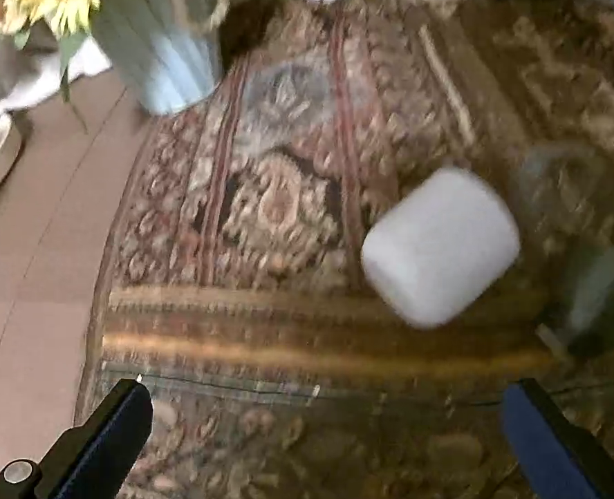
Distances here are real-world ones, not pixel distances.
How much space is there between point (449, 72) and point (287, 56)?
0.173 metres

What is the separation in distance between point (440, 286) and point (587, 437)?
0.131 metres

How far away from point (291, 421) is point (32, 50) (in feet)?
2.066

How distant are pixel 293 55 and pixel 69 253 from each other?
299 mm

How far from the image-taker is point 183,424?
0.727 ft

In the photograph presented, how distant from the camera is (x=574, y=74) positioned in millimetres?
349

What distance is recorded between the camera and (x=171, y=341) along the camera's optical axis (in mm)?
253

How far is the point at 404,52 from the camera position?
398 mm

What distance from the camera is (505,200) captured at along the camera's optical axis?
0.894ft

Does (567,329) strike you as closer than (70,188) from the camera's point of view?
Yes

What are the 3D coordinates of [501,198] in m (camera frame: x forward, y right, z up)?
(0.275, 0.136, 0.037)

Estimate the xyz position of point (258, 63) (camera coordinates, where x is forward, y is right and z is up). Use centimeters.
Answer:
(42.4, -5.3, 19.9)

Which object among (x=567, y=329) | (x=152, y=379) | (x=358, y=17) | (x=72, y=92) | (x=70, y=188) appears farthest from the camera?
(x=72, y=92)

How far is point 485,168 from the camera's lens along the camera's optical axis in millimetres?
292

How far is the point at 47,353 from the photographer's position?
0.867ft

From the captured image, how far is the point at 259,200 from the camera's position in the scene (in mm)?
308

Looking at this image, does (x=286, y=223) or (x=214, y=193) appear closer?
(x=286, y=223)

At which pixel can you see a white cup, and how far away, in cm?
(438, 247), 19.6 cm
